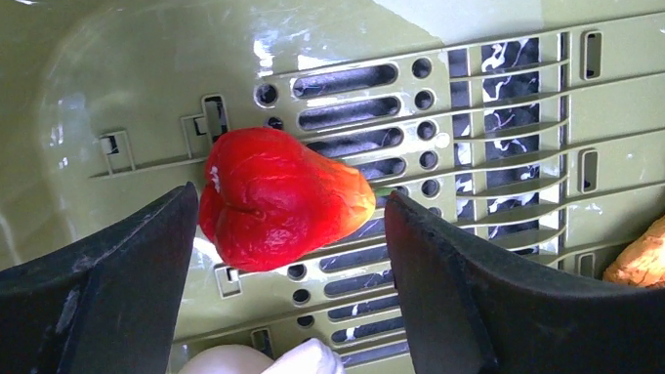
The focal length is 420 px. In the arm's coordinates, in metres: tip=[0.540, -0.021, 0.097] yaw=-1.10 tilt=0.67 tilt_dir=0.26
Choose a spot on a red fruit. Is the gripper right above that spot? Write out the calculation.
Red fruit: pixel (288, 200)
Spot straight below the gripper: (287, 195)
Gap right in the picture ≈ 0.000 m
Gap up in the picture ≈ -0.001 m
Picture right, in the arm's axes = (cos(yaw), sin(yaw)) = (cos(-1.10), sin(-1.10)) = (0.454, -0.891)
Picture up, in the arm's axes = (-sin(yaw), cos(yaw)) = (0.891, 0.454)
Move = gap right × picture right + gap up × picture up = 0.000 × (0.454, -0.891) + (-0.001) × (0.891, 0.454) = (-0.001, 0.000) m
Goal = tip + move = (0.540, -0.021) + (-0.001, 0.000) = (0.539, -0.021) m
Distance to move = √((-0.001)² + 0.000²) = 0.001 m
Lined up (within 0.02 m)? 0.001 < 0.02, so yes
